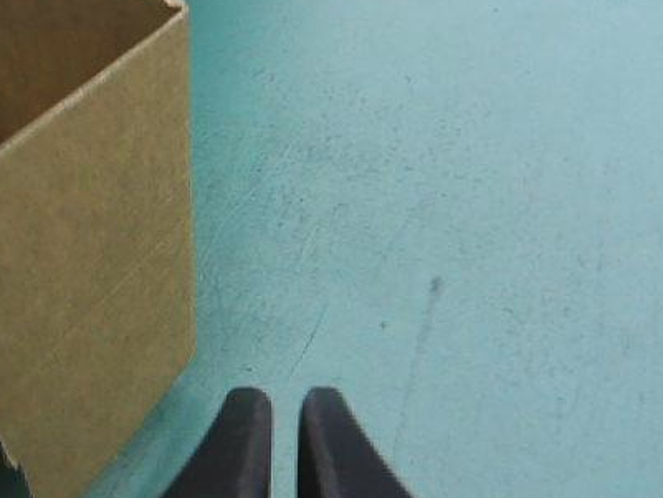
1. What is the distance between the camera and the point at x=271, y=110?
That's 48.9 cm.
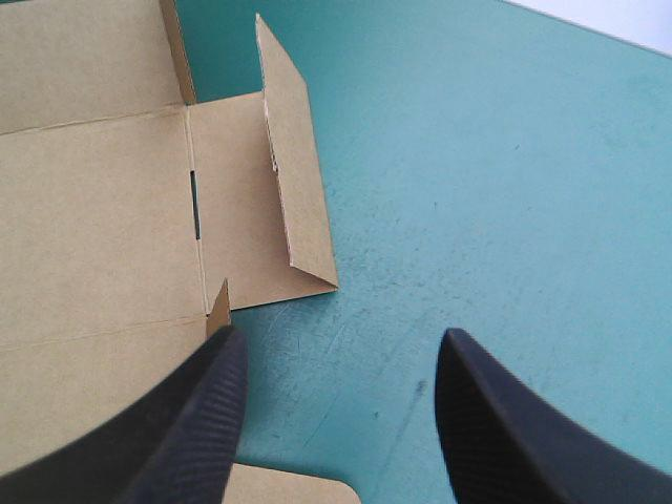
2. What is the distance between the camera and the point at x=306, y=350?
That's 39.4 cm.
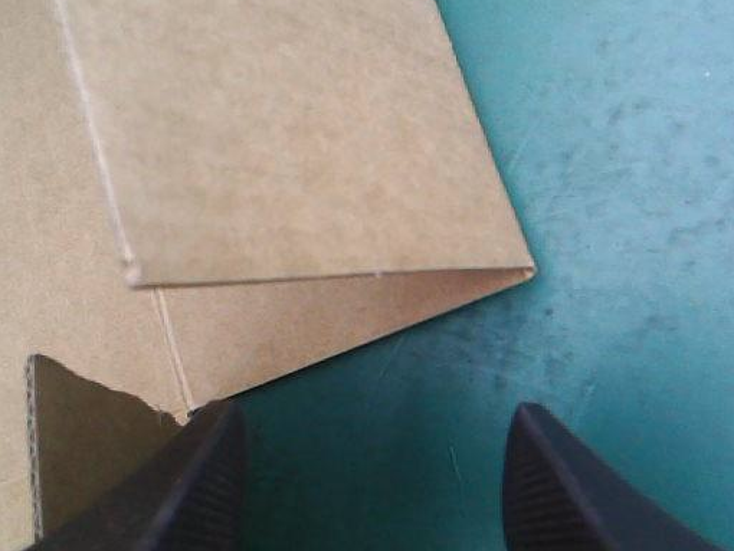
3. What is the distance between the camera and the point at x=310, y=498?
That's 18.4 cm.
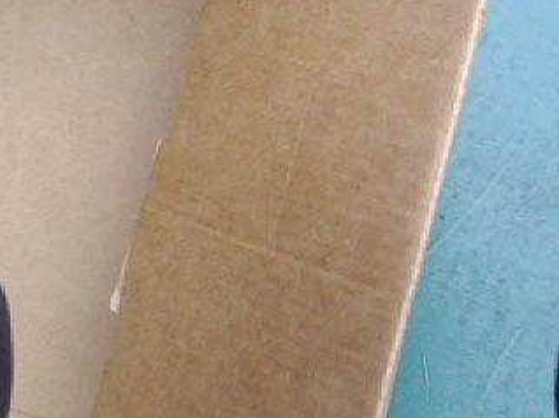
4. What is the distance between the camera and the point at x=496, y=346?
That's 32.2 cm.
